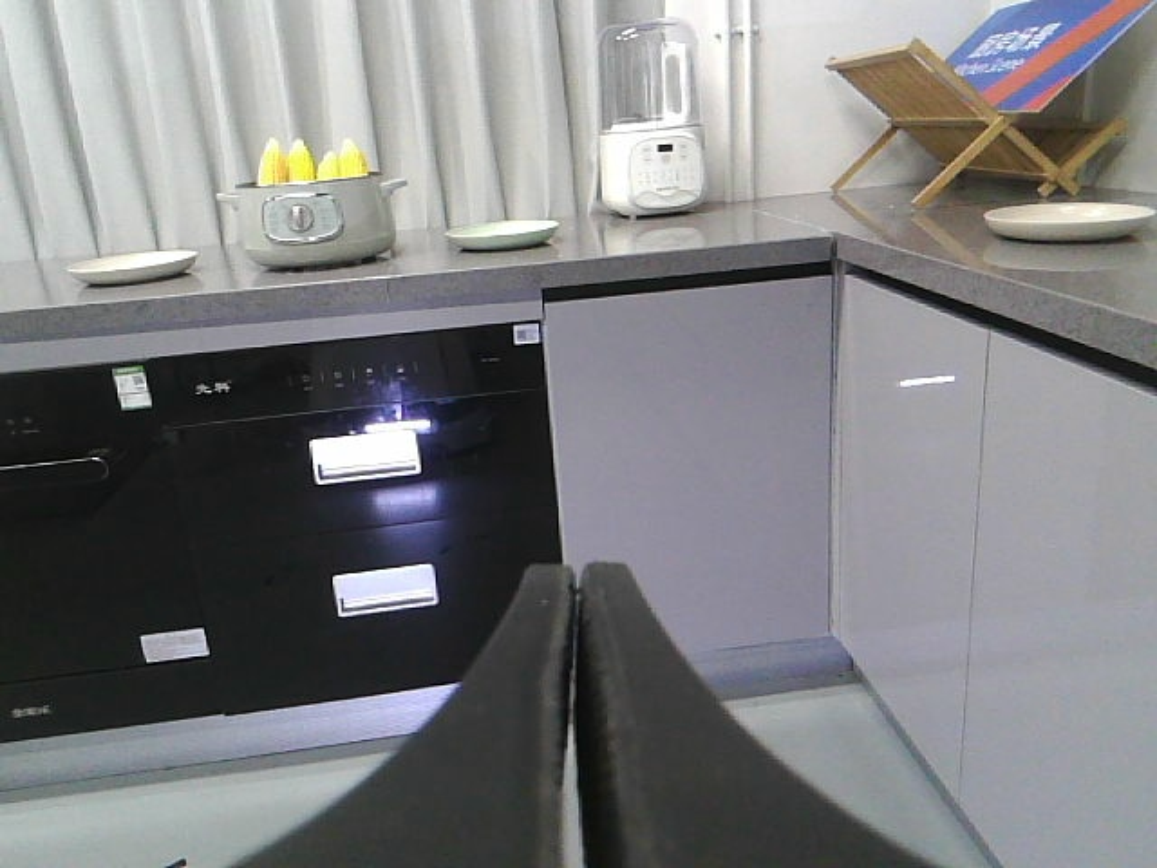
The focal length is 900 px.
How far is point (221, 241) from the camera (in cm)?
192.3
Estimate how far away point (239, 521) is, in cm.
144.4
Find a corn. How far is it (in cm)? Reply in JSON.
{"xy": [272, 170], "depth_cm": 151.2}
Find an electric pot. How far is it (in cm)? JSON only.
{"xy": [335, 221], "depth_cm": 140.8}
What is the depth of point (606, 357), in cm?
142.3
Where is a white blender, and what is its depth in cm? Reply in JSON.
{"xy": [653, 172], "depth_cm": 175.9}
